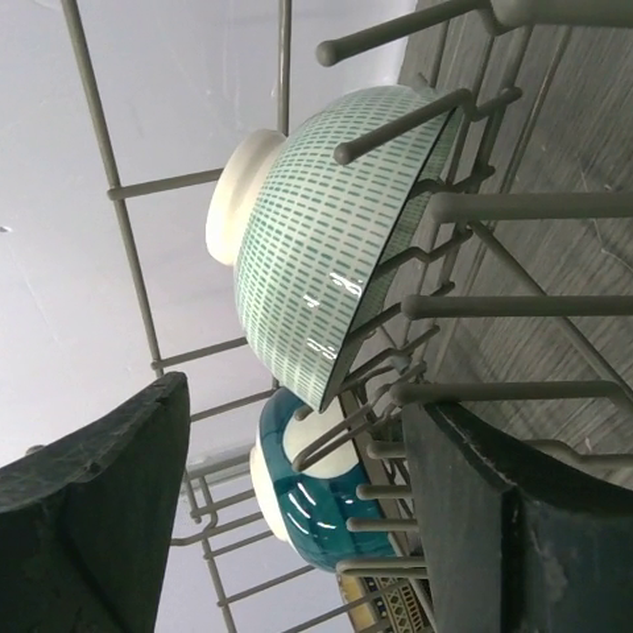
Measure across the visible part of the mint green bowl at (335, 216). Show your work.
Actual size ≈ 8.8 cm
Edge pixels: (268, 366), (390, 85)
Size in pixels = √((390 − 268)² + (366 − 85)²) = 306 px
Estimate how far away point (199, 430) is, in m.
0.686
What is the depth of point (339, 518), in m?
0.268
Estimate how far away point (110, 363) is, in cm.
50.3
